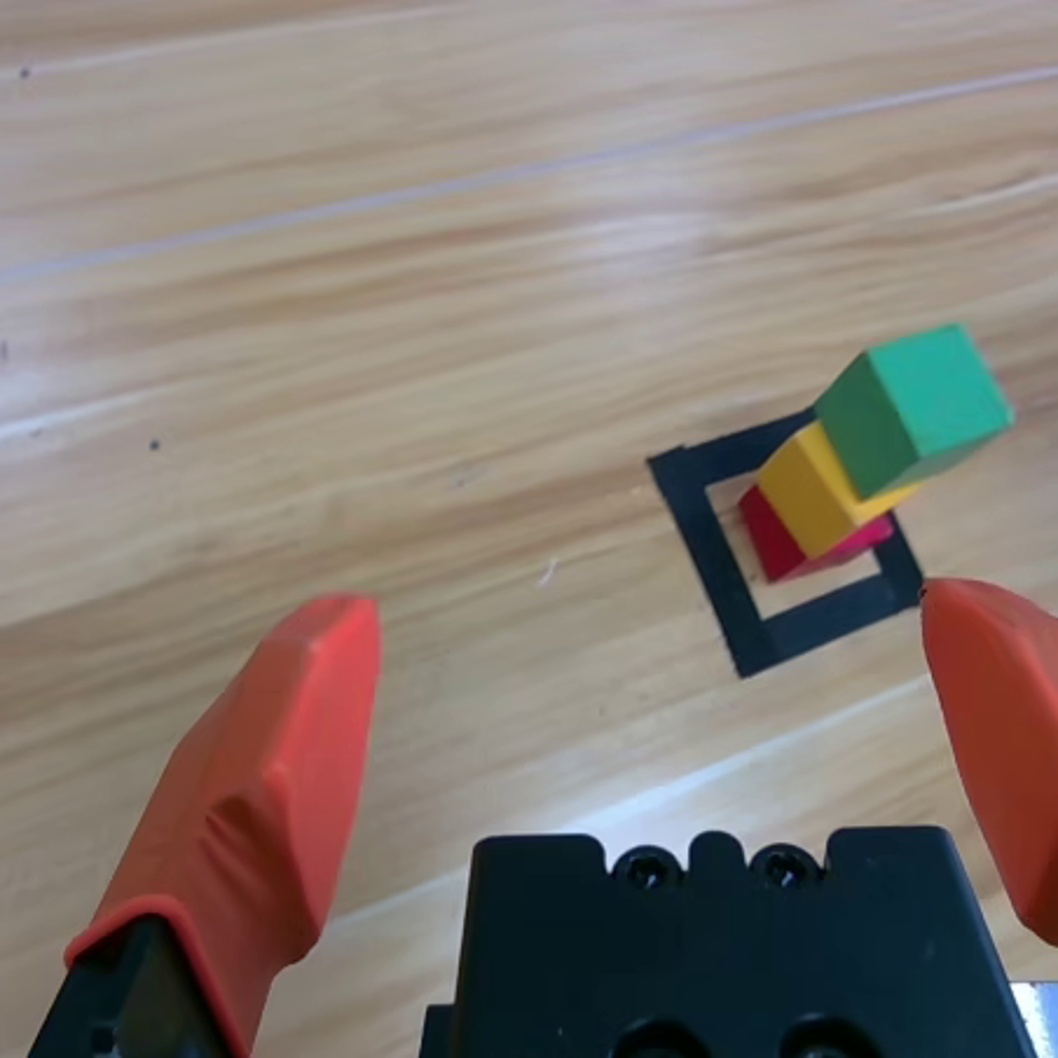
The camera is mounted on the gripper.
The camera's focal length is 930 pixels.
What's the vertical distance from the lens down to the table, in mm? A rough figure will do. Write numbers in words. Three hundred fifty-eight millimetres
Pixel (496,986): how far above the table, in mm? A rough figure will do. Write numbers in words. Two hundred eighty millimetres
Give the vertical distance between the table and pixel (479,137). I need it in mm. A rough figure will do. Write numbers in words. Zero millimetres
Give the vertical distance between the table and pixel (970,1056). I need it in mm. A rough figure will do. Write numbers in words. Two hundred ninety-one millimetres
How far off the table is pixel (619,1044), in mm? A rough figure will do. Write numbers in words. Two hundred eighty-five millimetres
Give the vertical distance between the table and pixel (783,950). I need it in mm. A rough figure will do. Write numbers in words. Two hundred eighty-two millimetres
